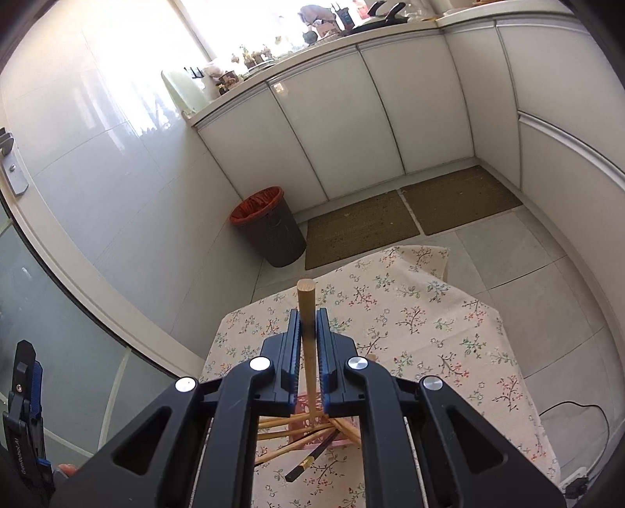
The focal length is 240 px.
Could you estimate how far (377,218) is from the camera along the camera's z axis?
1045 mm

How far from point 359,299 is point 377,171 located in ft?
2.65

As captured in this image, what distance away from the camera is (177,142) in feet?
2.63

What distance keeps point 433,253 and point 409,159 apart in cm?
68.6

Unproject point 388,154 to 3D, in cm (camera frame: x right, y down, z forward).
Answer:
(36.1, -47.5, 99.0)

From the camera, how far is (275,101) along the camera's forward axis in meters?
0.85

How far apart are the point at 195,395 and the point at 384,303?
40.7cm

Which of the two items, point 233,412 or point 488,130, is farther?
point 488,130

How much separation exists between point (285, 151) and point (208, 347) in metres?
0.86

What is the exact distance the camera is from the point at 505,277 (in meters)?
0.56

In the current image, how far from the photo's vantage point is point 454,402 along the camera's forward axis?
2.15 inches

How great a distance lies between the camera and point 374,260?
0.49 meters

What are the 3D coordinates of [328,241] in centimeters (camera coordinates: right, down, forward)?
(8.8, -7.8, 108.3)

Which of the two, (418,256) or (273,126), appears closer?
(418,256)

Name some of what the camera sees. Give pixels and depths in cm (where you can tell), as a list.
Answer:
- floral tablecloth (410,324): 37.6 cm
- red liner (259,206)
- black cable (581,405)
- wooden utensil handle (306,303): 11.0 cm
- pink slotted basket (309,408)

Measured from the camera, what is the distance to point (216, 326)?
78.5 centimetres

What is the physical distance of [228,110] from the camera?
0.87 metres

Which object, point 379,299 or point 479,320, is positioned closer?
point 479,320
